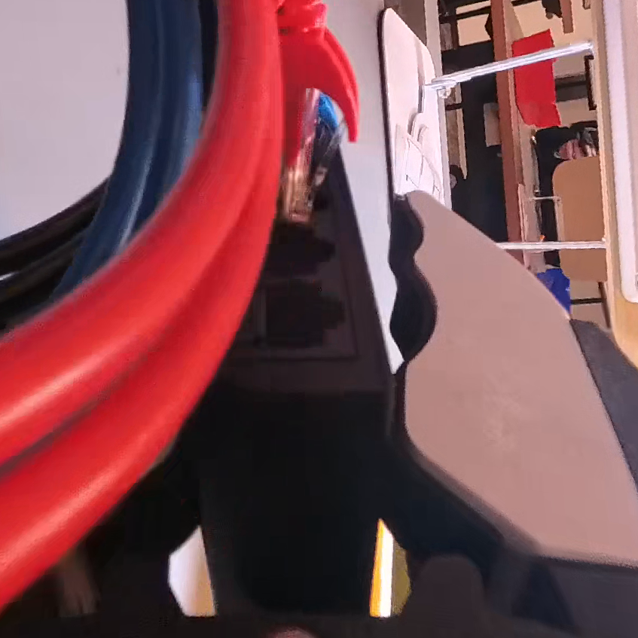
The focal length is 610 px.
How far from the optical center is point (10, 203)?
142 millimetres

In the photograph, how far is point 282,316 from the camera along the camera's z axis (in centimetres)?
7.6

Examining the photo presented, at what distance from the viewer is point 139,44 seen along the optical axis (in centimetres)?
7.1

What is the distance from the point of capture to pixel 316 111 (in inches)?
3.50

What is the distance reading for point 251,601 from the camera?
0.091 metres

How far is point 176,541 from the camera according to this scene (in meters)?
0.079

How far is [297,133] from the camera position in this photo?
8.9 centimetres

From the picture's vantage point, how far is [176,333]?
58 mm
